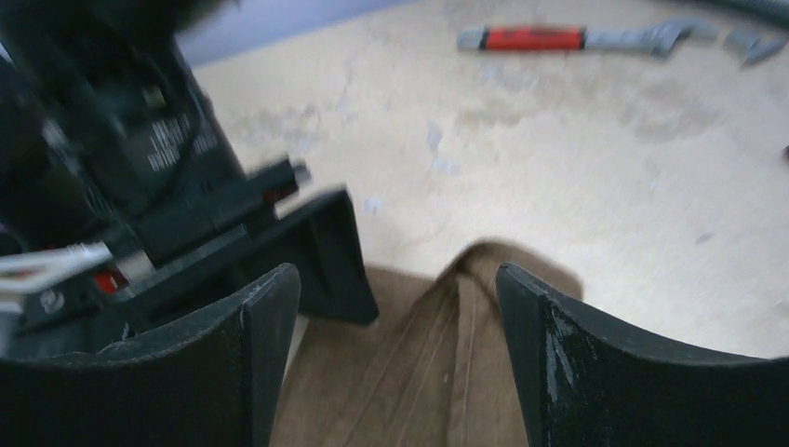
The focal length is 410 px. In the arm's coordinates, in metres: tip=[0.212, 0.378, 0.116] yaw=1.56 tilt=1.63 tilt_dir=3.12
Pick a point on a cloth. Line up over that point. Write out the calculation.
Cloth: pixel (401, 382)
Going straight down, the gripper lands at: (423, 380)
Offset right in the image ≈ -0.013 m
Offset up in the image ≈ 0.000 m
Image right, in the arm's axes = (cos(yaw), sin(yaw)) = (cos(1.56), sin(1.56)) = (0.011, 1.000)
Image up, in the arm's axes = (-sin(yaw), cos(yaw)) = (-1.000, 0.011)
Move = offset right × image right + offset up × image up = -0.013 × (0.011, 1.000) + 0.000 × (-1.000, 0.011) = (0.000, -0.013) m
Goal = tip + move = (0.212, 0.378) + (0.000, -0.013) = (0.212, 0.365) m
Distance to move = √(0.000² + (-0.013)²) = 0.013 m
Already lined up (within 0.02 m)? 0.013 < 0.02, so yes
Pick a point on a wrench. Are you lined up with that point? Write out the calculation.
Wrench: pixel (653, 41)
Going straight down, the gripper lands at: (423, 380)
Offset right in the image ≈ 0.243 m
Offset up in the image ≈ 0.314 m
Image right, in the arm's axes = (cos(yaw), sin(yaw)) = (cos(1.56), sin(1.56)) = (0.011, 1.000)
Image up, in the arm's axes = (-sin(yaw), cos(yaw)) = (-1.000, 0.011)
Move = offset right × image right + offset up × image up = 0.243 × (0.011, 1.000) + 0.314 × (-1.000, 0.011) = (-0.311, 0.246) m
Goal = tip + move = (0.212, 0.378) + (-0.311, 0.246) = (-0.099, 0.624) m
Distance to move = √((-0.311)² + 0.246²) = 0.397 m
Lined up (within 0.02 m)? 0.397 ≥ 0.02, so no
